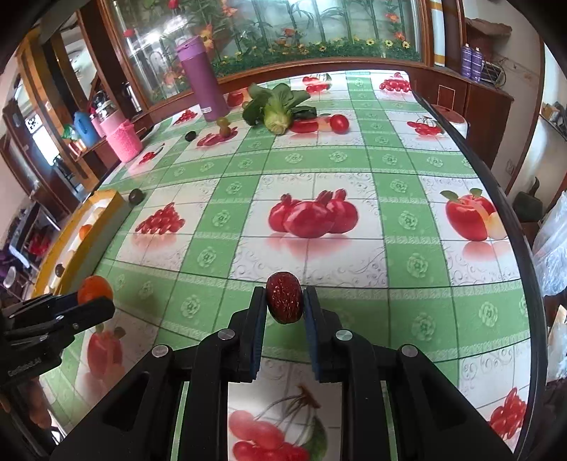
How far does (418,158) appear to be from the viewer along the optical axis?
0.231 m

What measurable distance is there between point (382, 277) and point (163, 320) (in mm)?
196

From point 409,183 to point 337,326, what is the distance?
0.197 m

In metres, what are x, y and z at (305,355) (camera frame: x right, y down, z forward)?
(0.016, 0.082, 0.135)

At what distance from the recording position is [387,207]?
0.643 ft

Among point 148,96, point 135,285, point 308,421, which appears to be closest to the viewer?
point 308,421

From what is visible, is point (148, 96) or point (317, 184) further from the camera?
point (148, 96)

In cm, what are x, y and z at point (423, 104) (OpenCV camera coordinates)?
(29.6, -27.5, 32.0)

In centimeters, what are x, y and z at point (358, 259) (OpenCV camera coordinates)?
(6.3, 1.8, 17.1)

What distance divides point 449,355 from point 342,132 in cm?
31.1

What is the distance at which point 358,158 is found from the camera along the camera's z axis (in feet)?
0.820

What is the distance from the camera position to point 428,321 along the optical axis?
0.413ft

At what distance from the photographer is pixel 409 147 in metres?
0.248

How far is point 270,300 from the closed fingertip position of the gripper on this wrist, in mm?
16

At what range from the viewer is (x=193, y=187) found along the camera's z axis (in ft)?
0.931

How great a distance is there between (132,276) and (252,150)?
242mm

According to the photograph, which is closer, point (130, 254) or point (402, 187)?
point (402, 187)

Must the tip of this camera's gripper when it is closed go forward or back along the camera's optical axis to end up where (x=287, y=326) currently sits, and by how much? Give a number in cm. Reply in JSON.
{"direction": "forward", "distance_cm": 2.1}

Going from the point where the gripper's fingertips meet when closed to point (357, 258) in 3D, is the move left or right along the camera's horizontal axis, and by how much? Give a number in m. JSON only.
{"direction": "right", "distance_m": 0.061}

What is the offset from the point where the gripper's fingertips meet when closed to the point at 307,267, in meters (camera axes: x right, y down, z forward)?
(0.020, -0.011, 0.048)

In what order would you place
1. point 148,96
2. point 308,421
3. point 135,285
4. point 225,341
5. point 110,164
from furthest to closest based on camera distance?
1. point 110,164
2. point 148,96
3. point 135,285
4. point 308,421
5. point 225,341

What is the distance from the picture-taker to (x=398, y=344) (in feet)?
0.406

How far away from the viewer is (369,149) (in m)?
0.257

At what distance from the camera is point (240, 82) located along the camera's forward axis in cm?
97.8

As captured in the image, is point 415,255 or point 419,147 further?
point 419,147

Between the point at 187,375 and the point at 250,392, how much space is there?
84mm

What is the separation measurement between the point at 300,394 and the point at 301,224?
0.147m
